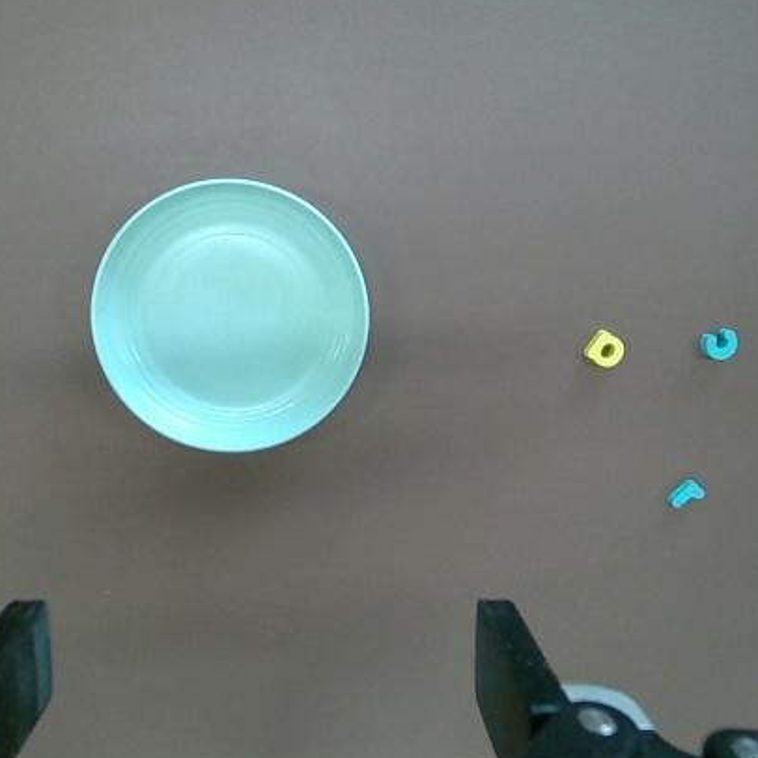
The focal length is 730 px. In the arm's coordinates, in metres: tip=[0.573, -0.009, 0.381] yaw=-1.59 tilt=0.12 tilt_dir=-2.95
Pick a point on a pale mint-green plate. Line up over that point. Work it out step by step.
Pale mint-green plate: at (232, 310)
Spot straight below the gripper: (282, 320)
Offset right in the picture: about -0.036 m
Offset up in the picture: about 0.008 m
Picture right, in the arm's axes = (cos(yaw), sin(yaw)) = (cos(-1.59), sin(-1.59)) = (-0.019, -1.000)
Picture up, in the arm's axes = (-sin(yaw), cos(yaw)) = (1.000, -0.019)
Move = offset right * picture right + offset up * picture up = -0.036 * (-0.019, -1.000) + 0.008 * (1.000, -0.019) = (0.009, 0.036) m
New position = tip + move = (0.573, -0.009) + (0.009, 0.036) = (0.582, 0.027) m
Distance to move = sqrt(0.009^2 + 0.036^2) = 0.037 m
Already lined up (within 0.02 m)? 0.037 >= 0.02, so no
